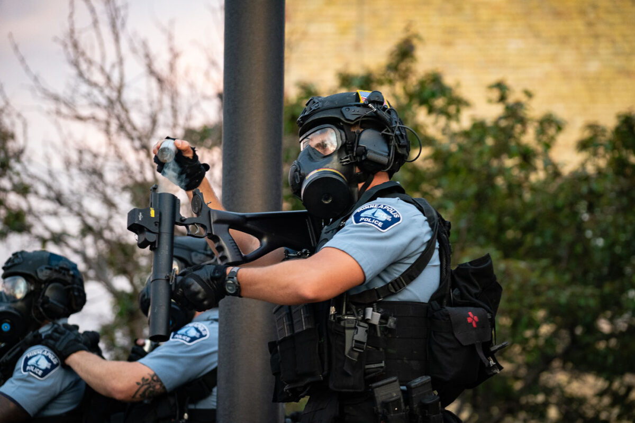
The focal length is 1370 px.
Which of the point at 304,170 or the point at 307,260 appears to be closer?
the point at 307,260

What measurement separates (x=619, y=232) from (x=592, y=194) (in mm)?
903

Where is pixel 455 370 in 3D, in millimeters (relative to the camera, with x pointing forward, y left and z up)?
(5328, -538, -623)

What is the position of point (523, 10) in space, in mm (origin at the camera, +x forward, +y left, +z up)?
(25219, -3807, 3710)

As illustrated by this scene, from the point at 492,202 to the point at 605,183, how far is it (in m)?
1.46

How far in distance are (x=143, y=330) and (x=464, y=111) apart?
11617 mm

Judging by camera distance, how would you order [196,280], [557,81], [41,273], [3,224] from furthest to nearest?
[557,81] > [3,224] > [41,273] > [196,280]

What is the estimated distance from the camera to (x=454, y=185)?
622 inches

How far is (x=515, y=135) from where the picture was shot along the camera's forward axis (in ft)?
51.9

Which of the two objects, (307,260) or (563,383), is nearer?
(307,260)

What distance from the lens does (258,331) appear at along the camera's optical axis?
5.98 m

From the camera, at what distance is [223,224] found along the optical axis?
552 centimetres

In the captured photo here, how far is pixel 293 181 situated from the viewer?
5.90 m

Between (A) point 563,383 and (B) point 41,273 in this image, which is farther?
(A) point 563,383

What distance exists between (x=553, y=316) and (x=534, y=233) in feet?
3.68

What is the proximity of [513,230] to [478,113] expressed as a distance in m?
8.18

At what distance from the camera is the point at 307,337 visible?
5.25 meters

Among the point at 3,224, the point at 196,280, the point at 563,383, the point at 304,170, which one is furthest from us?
the point at 563,383

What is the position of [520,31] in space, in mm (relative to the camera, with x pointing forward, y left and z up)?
(25219, -3759, 3329)

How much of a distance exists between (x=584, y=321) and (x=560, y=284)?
2.39ft

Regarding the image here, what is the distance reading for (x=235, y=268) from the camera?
5.00 meters

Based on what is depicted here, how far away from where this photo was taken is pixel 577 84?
82.4 ft

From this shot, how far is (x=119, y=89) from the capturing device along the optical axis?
48.2ft
